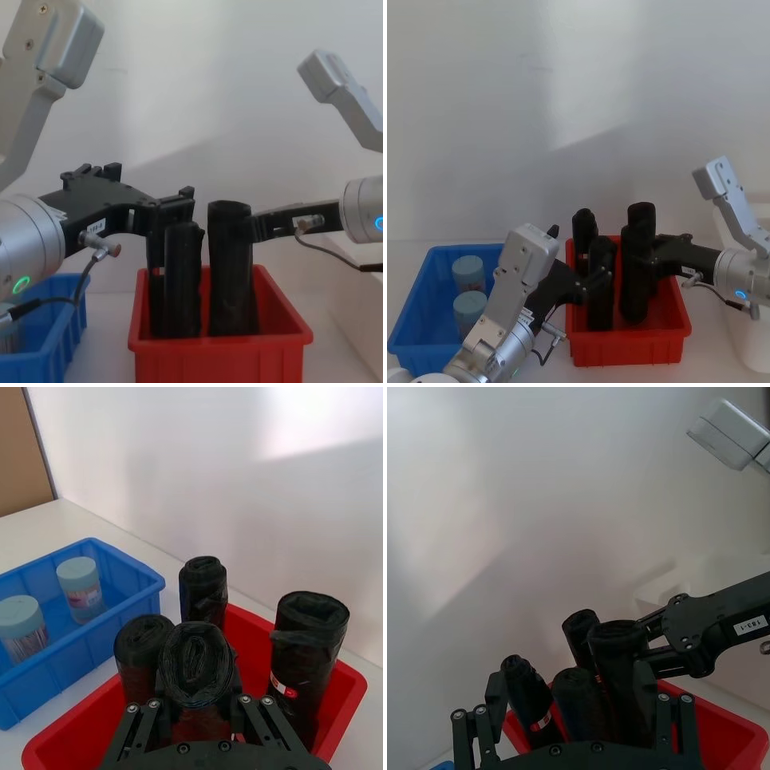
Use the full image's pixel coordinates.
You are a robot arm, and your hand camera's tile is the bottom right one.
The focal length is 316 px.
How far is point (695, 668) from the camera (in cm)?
22.3
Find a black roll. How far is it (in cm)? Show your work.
Location: (580, 705)
Edges: (561, 714), (603, 700)
Size in pixels = √((603 - 561)² + (714 - 700)²) = 44 px
Physical size ≈ 3.7 cm
Distance from the camera = focal length · physical size / size in pixels = 316 · 3.7 / 44 = 26.6 cm
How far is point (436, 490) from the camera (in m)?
0.425
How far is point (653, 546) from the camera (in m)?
0.615
